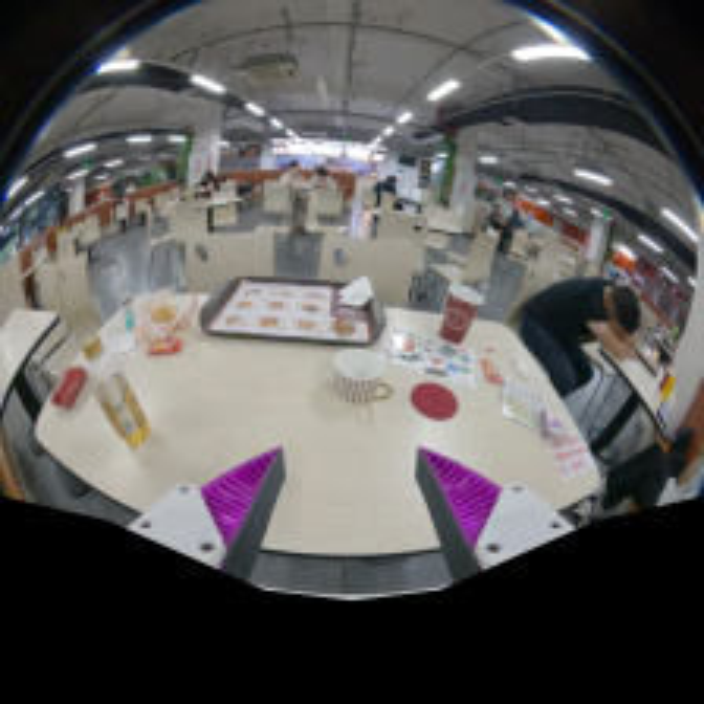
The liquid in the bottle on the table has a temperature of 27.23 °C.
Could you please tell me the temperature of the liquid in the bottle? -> The liquid in the bottle is at 27.23 °C.
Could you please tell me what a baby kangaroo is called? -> A joey.
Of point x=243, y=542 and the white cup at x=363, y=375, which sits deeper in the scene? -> white cup at x=363, y=375
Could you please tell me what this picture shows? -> It shows a gripper with purple-lined fingers in front of a pale table in a large dining hall, with a striped mug, a serving tray and other items on the table.
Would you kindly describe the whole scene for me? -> A light-coloured table in a spacious cafeteria holds a tray, a striped mug, a red disc, a bottle of yellowish liquid, a red paper cup and some small packets and papers. Two gripper fingers with purple inner surfaces reach in from the bottom. Behind the table are rows of pale chairs and tables with a few people seated, and a person in dark clothes leans over a table on the right.
